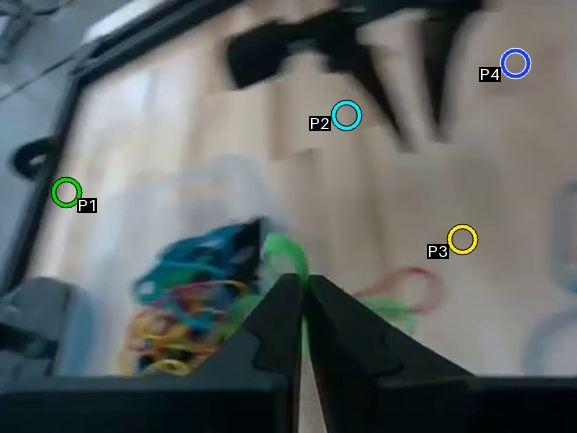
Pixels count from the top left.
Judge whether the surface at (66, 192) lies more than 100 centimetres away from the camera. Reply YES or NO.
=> NO
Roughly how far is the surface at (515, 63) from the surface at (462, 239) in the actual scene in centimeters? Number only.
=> 14.4
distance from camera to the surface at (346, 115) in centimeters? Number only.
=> 34.8
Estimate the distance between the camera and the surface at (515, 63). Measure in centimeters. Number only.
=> 30.1
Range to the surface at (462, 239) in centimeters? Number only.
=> 25.8
